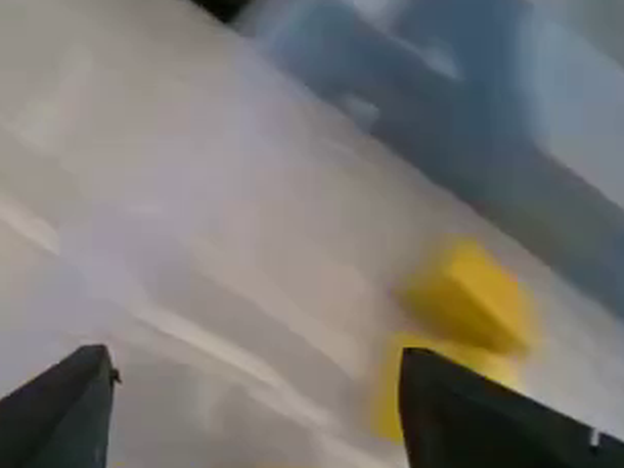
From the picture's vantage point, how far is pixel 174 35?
8.59 inches

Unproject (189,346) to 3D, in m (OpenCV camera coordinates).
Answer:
(-0.037, 0.034, 0.194)

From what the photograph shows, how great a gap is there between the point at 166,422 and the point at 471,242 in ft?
0.373

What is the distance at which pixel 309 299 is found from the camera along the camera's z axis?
0.208m

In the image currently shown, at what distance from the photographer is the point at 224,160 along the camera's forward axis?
0.212 meters

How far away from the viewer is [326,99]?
0.225 meters

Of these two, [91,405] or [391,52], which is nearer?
[91,405]

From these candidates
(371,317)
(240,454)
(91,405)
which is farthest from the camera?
(371,317)

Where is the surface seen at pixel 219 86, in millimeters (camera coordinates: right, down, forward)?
(-31, -48, 218)

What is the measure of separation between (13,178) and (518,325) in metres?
0.153

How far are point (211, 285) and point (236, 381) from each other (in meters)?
0.030

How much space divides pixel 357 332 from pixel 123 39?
0.120m

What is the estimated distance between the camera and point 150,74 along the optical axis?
0.697 feet

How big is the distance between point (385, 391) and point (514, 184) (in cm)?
7.8

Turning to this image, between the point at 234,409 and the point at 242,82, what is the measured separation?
105 mm

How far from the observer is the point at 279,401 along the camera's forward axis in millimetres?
197

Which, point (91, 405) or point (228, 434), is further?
point (228, 434)

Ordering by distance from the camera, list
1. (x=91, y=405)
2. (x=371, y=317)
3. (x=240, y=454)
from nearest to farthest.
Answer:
(x=91, y=405), (x=240, y=454), (x=371, y=317)

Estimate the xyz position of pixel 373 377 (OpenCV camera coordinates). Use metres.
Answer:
(0.018, 0.044, 0.207)

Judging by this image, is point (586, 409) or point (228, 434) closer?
point (228, 434)

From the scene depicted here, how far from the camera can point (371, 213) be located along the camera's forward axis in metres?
0.221

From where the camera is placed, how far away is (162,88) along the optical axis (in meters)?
0.213

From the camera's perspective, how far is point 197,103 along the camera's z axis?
21.5cm
